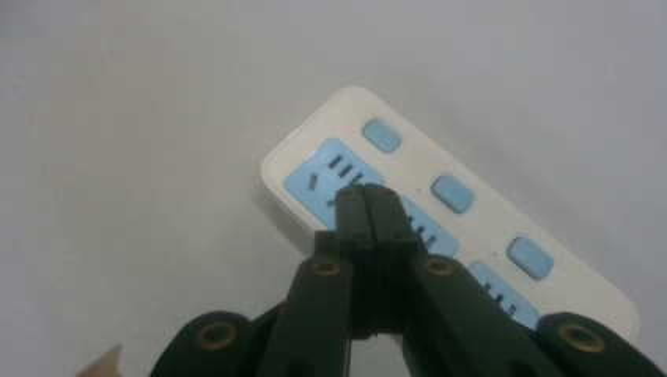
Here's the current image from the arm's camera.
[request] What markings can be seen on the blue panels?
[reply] Dark slots for plugs
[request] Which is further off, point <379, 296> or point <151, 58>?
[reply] Point <151, 58>
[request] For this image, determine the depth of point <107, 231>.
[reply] 173 millimeters
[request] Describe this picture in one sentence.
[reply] A dark gripper with closed jaws is held over a white power strip with blue sockets and buttons, lying on a plain pale surface.
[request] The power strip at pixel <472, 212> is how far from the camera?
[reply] 151 millimeters
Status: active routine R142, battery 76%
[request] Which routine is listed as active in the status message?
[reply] R142
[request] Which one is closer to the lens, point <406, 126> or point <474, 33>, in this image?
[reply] Point <406, 126>
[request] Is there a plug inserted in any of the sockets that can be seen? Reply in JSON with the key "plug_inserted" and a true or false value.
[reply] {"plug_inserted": false}
